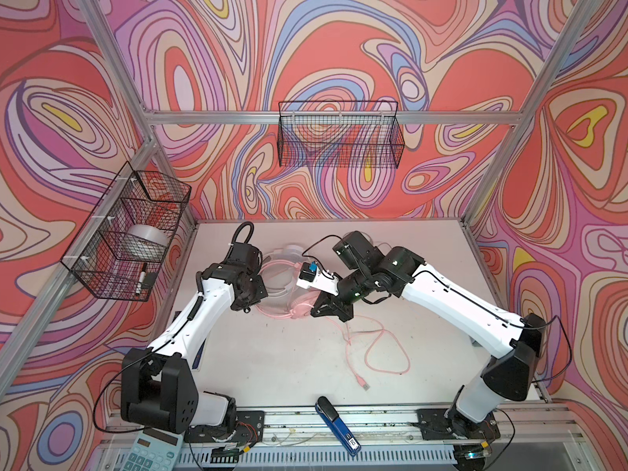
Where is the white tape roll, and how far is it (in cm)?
(139, 241), 70.9 cm
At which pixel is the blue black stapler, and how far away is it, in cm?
(347, 437), 69.4 cm
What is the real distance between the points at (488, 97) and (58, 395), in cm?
139.0
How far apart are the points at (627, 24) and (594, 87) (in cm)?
12.4
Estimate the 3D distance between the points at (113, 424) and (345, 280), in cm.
72.5
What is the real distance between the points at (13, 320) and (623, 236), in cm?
125.1
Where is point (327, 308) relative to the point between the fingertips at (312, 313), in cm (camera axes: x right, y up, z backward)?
3.6, 1.4, 1.1
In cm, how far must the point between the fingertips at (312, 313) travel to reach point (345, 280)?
13.7
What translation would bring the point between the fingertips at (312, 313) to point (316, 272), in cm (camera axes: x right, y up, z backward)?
0.9, 10.6, 8.8
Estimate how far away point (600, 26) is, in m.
0.704
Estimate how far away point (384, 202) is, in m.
1.228
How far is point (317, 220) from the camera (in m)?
1.293
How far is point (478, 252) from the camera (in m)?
1.196
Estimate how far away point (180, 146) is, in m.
1.016
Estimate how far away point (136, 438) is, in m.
0.702
